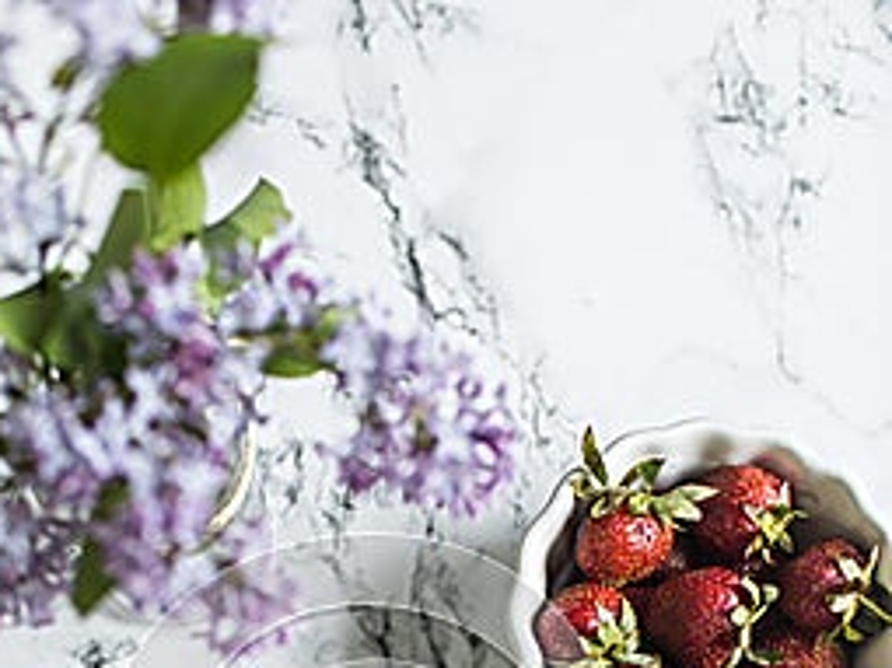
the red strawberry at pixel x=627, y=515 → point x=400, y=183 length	0.17m
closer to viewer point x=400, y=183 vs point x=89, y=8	point x=89, y=8
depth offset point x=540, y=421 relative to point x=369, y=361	0.26m
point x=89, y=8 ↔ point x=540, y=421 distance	0.36m
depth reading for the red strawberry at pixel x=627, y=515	1.30m
